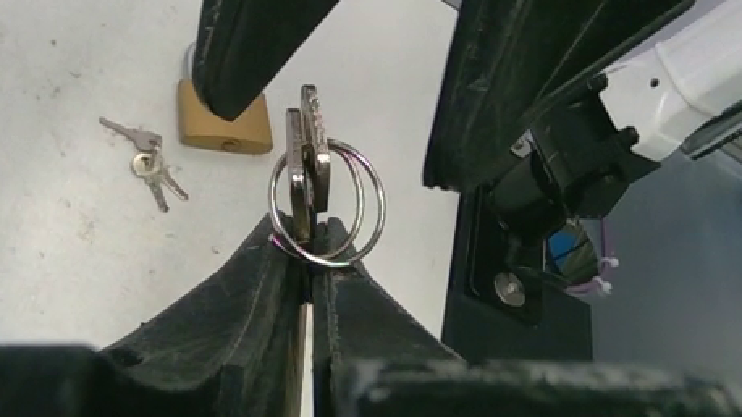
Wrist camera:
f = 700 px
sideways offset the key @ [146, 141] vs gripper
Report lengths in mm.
123 millimeters left or so.
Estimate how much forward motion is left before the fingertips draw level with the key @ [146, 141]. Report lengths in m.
I'd say 0.222 meters.
